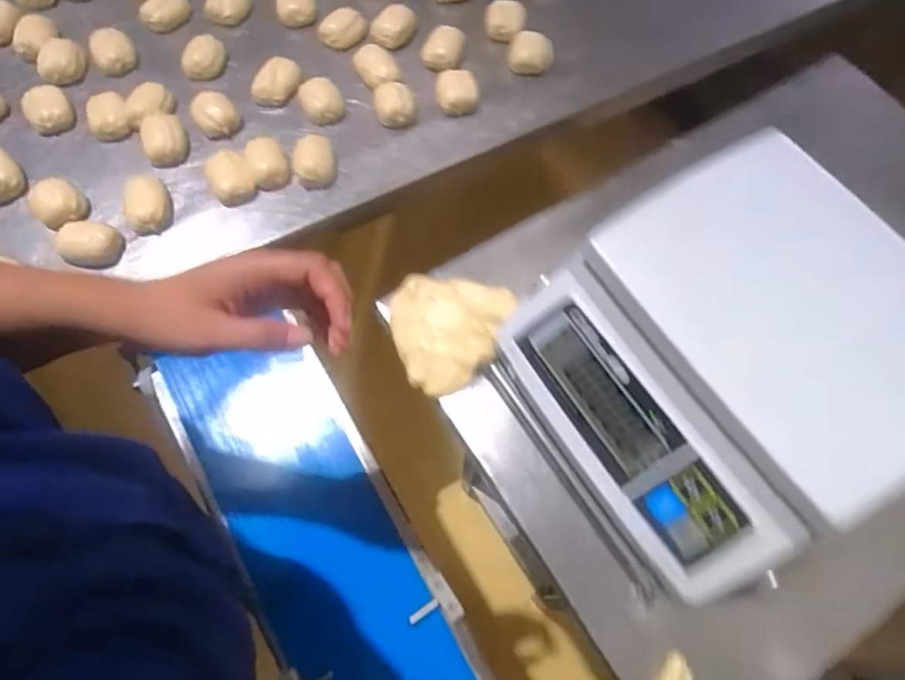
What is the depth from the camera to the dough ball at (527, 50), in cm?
73.9
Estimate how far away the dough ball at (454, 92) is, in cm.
71.1
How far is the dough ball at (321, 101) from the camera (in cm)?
69.8
